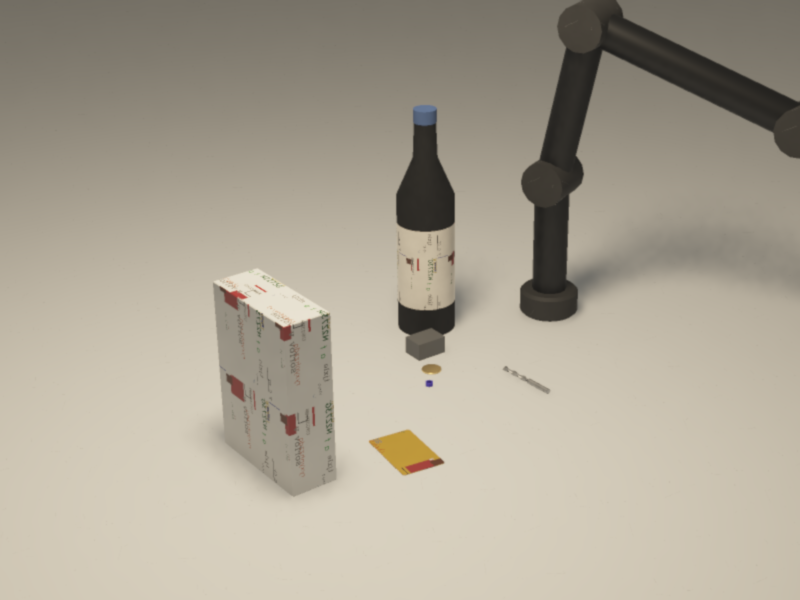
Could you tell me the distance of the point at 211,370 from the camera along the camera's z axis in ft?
6.05

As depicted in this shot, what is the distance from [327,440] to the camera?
5.181 feet

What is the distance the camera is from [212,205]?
92.77 inches

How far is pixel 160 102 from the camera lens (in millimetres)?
2856

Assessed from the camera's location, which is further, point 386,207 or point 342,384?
point 386,207

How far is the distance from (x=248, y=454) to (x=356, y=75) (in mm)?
1505

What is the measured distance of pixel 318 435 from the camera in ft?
5.15

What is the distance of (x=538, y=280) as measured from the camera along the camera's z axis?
1.95 meters

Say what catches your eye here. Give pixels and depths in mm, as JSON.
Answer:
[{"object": "block", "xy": [425, 344], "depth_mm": 1854}, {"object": "box", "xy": [276, 380], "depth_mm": 1534}]

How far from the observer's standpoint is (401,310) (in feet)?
6.31

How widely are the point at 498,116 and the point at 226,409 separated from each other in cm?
124.8

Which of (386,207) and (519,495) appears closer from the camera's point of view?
(519,495)

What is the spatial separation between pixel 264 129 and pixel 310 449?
48.62 inches

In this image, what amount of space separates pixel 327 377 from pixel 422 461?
16.8cm

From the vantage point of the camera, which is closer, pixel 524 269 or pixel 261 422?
pixel 261 422

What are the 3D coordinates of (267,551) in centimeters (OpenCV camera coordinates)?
(-13.5, 25.6, 148.7)

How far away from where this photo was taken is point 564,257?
6.357 feet

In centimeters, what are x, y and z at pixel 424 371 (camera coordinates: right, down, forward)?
(3.1, 9.0, 182.8)
